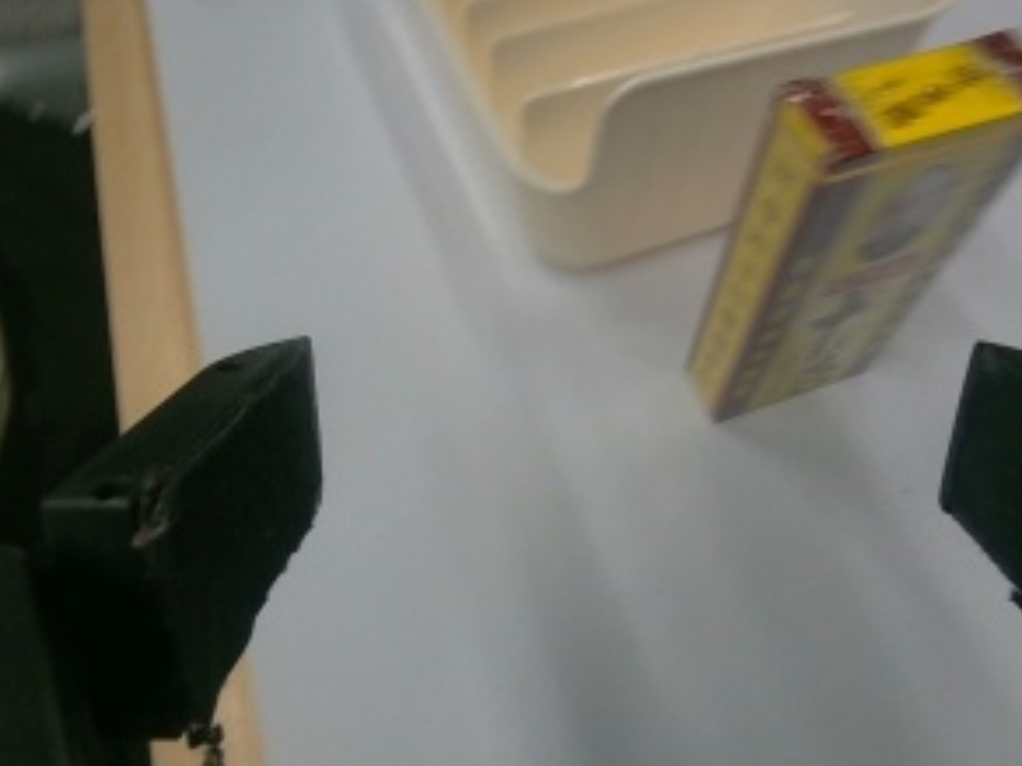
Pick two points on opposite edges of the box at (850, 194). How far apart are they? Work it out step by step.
True size ≈ 12.4 cm
Edges: (700, 393), (966, 42)
Size in pixels = √((966 − 700)² + (393 − 42)²) = 440 px
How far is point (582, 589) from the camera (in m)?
0.22
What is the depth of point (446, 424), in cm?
25.1
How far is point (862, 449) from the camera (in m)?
0.25
